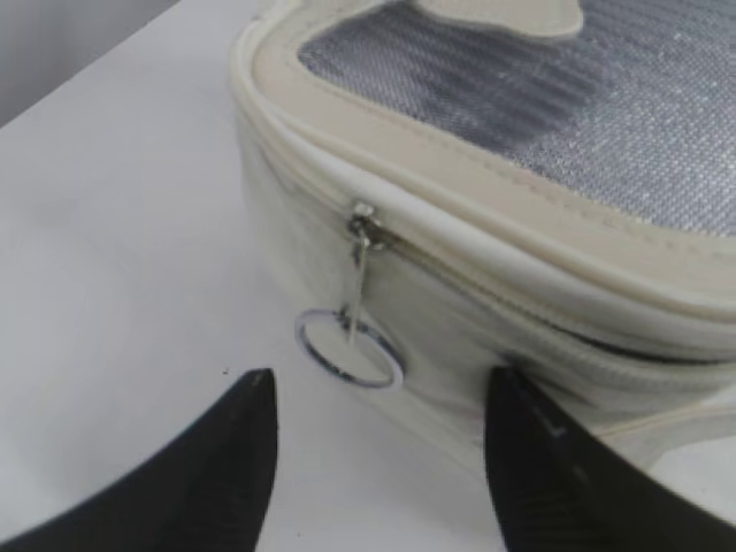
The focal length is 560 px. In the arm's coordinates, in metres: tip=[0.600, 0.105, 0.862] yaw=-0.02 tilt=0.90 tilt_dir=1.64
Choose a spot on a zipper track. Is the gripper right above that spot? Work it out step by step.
Zipper track: at (483, 270)
Going straight down, the gripper lands at: (406, 500)
Error right in the picture ≈ 0.021 m
Error up in the picture ≈ 0.018 m
Picture right, in the arm's axes = (cos(yaw), sin(yaw)) = (cos(-0.02), sin(-0.02)) = (1.000, -0.020)
Picture up, in the arm's axes = (-sin(yaw), cos(yaw)) = (0.020, 1.000)
Move = error right * picture right + error up * picture up = 0.021 * (1.000, -0.020) + 0.018 * (0.020, 1.000) = (0.021, 0.018) m
Goal = tip + move = (0.600, 0.105) + (0.021, 0.018) = (0.621, 0.123) m
Length of the move = sqrt(0.021^2 + 0.018^2) = 0.028 m
Lined up (within 0.02 m)? 0.028 >= 0.02, so no
